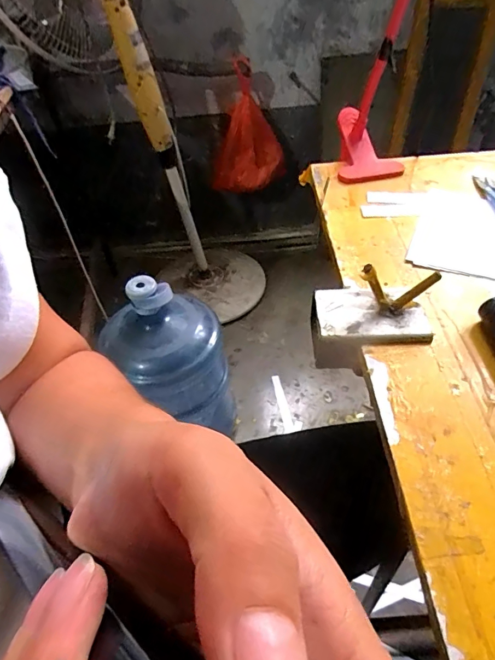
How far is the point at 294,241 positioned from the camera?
5.215ft

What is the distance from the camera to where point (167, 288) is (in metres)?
0.81

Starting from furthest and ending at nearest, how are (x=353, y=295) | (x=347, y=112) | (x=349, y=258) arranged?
(x=347, y=112)
(x=349, y=258)
(x=353, y=295)

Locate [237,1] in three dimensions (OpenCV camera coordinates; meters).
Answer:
(-0.026, -0.880, 1.184)

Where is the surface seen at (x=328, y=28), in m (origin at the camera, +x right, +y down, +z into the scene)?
(0.232, -0.847, 1.234)

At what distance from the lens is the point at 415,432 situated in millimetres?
256

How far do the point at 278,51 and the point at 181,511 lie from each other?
56.92 inches

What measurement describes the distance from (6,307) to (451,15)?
1.45 meters

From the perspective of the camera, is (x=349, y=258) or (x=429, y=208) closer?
(x=349, y=258)

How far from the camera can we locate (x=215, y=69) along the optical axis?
1258 mm

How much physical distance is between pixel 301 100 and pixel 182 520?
1.47 metres

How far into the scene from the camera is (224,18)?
1199 mm

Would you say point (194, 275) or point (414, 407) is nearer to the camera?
point (414, 407)

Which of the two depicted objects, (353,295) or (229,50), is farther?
(229,50)

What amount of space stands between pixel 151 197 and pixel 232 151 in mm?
348

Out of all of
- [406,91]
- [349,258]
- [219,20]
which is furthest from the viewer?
[406,91]

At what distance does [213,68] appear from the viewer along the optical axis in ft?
4.13

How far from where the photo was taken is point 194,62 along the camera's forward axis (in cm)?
126.4

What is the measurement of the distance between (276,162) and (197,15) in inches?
16.88

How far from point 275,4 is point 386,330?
1245 millimetres

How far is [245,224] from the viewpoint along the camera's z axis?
1.63 meters

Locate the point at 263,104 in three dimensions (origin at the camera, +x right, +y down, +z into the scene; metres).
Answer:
(0.051, -0.695, 1.345)

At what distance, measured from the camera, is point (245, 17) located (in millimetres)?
1204
